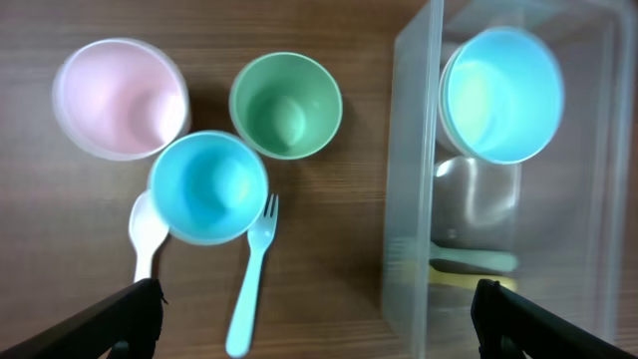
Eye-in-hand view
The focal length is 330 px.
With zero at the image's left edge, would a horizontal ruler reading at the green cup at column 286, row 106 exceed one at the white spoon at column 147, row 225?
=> Yes
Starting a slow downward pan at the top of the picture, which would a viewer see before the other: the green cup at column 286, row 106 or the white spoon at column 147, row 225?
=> The green cup
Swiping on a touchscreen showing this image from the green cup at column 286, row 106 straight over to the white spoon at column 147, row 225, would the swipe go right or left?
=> Left
